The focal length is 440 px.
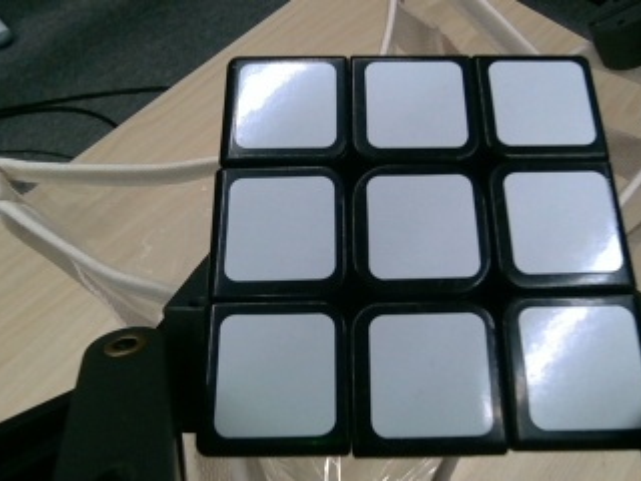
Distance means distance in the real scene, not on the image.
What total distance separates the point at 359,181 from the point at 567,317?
1.41 inches

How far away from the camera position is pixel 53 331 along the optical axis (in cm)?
34.6

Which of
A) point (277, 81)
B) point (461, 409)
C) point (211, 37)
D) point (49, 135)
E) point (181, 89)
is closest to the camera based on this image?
point (461, 409)

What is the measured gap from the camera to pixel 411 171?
0.220 ft

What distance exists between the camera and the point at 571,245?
0.201ft

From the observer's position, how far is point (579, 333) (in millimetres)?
58

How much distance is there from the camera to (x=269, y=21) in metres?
0.467

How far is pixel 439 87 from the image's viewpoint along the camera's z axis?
0.071 metres

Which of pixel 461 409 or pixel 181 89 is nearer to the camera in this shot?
pixel 461 409

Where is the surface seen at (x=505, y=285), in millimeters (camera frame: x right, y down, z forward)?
(27, 7, 61)

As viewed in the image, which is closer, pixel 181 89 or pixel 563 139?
pixel 563 139

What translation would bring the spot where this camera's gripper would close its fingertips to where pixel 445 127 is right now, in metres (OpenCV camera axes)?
(0.002, -0.026, -0.044)

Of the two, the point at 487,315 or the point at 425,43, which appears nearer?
the point at 487,315

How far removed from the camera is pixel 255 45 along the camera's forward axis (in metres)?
0.455

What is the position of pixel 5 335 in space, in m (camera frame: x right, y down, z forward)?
(-0.240, 0.073, 0.348)

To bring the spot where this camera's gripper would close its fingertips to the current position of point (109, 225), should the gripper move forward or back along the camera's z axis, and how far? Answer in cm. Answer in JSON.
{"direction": "forward", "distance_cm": 26.9}

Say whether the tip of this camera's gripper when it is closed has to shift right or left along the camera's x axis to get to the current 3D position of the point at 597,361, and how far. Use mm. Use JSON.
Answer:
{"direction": "right", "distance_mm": 20}

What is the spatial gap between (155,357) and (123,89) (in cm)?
139.1

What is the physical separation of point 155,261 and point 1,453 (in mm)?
314

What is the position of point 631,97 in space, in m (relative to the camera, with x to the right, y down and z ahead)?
(0.303, -0.140, 0.399)

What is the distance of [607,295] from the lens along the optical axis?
6.0 cm

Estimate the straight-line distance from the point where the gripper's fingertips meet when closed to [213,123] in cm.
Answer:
34.8

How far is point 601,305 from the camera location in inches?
2.33

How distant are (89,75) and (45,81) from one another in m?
0.122

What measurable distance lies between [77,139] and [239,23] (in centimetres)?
58.7

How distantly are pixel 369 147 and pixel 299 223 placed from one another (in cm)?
1.6

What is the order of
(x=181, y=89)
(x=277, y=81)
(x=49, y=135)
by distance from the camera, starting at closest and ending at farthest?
(x=277, y=81), (x=181, y=89), (x=49, y=135)
